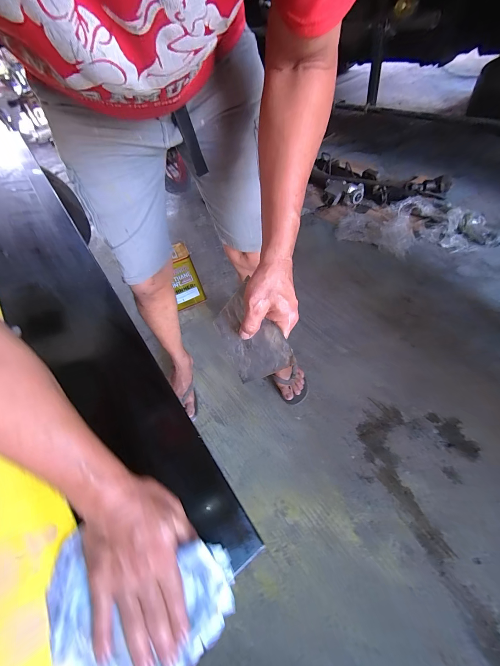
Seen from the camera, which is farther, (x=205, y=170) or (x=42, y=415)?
(x=205, y=170)

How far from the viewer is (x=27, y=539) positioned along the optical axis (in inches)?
11.85

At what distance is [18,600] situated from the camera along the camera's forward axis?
0.279 meters

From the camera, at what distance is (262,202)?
1.205ft

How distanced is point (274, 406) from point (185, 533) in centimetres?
58.7

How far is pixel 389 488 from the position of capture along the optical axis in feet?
2.305

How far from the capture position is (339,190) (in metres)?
1.518

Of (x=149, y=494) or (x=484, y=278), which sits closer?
(x=149, y=494)

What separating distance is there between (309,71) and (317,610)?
3.186ft

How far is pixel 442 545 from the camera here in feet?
2.067

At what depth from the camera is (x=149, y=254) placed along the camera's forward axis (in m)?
0.563

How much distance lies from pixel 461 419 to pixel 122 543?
898 mm

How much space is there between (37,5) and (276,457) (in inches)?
34.28

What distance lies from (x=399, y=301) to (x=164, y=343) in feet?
3.068

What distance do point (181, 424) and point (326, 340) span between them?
73.0 centimetres

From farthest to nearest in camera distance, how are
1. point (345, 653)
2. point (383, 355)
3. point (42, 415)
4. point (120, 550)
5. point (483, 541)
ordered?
point (383, 355) → point (483, 541) → point (345, 653) → point (120, 550) → point (42, 415)

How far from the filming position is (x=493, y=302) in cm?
100.4

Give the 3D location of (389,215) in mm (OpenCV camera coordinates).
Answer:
(729, -613, 1384)

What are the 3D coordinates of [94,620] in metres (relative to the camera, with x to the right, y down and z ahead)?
(-0.161, 0.299, 0.276)

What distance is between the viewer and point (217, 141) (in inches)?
18.30

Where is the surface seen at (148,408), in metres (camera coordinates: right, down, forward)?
(-0.157, 0.117, 0.409)

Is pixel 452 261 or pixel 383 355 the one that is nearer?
pixel 383 355

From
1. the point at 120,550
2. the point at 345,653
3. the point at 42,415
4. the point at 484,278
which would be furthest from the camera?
the point at 484,278
